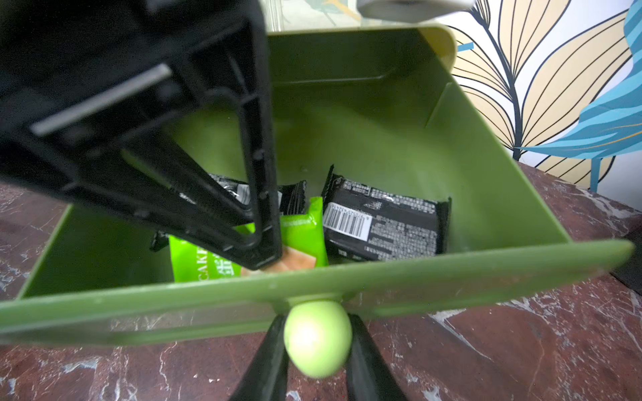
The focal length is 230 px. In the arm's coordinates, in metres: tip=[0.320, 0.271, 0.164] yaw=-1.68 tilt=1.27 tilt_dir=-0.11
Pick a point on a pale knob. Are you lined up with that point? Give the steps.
Pale knob: pixel (316, 347)
Where the gripper would land if lowered straight down: (317, 326)
Error right in the image ~ 0.000 m
Error up in the image ~ -0.015 m
Image right, in the arm's axes = (cos(yaw), sin(yaw)) = (cos(-1.68), sin(-1.68)) = (-0.109, -0.994)
Image up, in the arm's axes = (-sin(yaw), cos(yaw)) = (0.994, -0.109)
Move = error right * image right + error up * image up = 0.000 * (-0.109, -0.994) + (-0.015) * (0.994, -0.109) = (-0.015, 0.002) m
Target = tip + move = (0.320, 0.271) + (-0.015, 0.002) = (0.305, 0.273) m
Distance to move = sqrt((-0.015)**2 + 0.002**2) = 0.015 m
Lined up (within 0.02 m)? 0.015 < 0.02, so yes
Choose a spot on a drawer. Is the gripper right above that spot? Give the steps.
Drawer: pixel (486, 181)
Where the gripper would land if lowered straight down: (317, 326)
Error right in the image ~ 0.092 m
Error up in the image ~ 0.062 m
Image right, in the arm's axes = (cos(yaw), sin(yaw)) = (cos(-1.68), sin(-1.68)) = (-0.109, -0.994)
Image up, in the arm's axes = (-sin(yaw), cos(yaw)) = (0.994, -0.109)
Move = error right * image right + error up * image up = 0.092 * (-0.109, -0.994) + 0.062 * (0.994, -0.109) = (0.052, -0.098) m
Target = tip + move = (0.320, 0.271) + (0.052, -0.098) = (0.372, 0.173) m
Distance to move = sqrt(0.052**2 + (-0.098)**2) = 0.111 m
Lined up (within 0.02 m)? 0.111 >= 0.02, so no
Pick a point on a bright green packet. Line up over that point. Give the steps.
Bright green packet: pixel (305, 231)
Where the gripper would land if lowered straight down: (317, 326)
Error right in the image ~ -0.005 m
Error up in the image ~ 0.032 m
Image right, in the arm's axes = (cos(yaw), sin(yaw)) = (cos(-1.68), sin(-1.68)) = (-0.109, -0.994)
Image up, in the arm's axes = (-sin(yaw), cos(yaw)) = (0.994, -0.109)
Move = error right * image right + error up * image up = -0.005 * (-0.109, -0.994) + 0.032 * (0.994, -0.109) = (0.032, 0.001) m
Target = tip + move = (0.320, 0.271) + (0.032, 0.001) = (0.352, 0.272) m
Distance to move = sqrt(0.032**2 + 0.001**2) = 0.032 m
Lined up already (within 0.02 m)? 0.032 >= 0.02, so no
